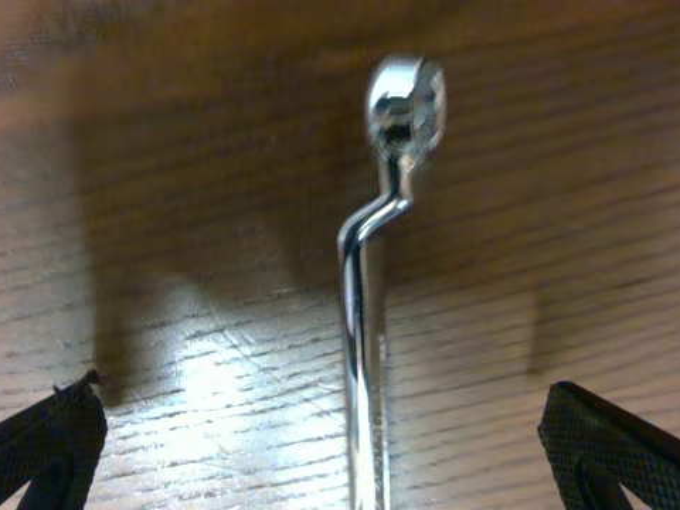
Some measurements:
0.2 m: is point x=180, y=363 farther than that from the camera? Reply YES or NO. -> NO
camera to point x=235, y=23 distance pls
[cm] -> 7.9
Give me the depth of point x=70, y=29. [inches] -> 3.0
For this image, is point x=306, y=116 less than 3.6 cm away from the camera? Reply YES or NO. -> NO
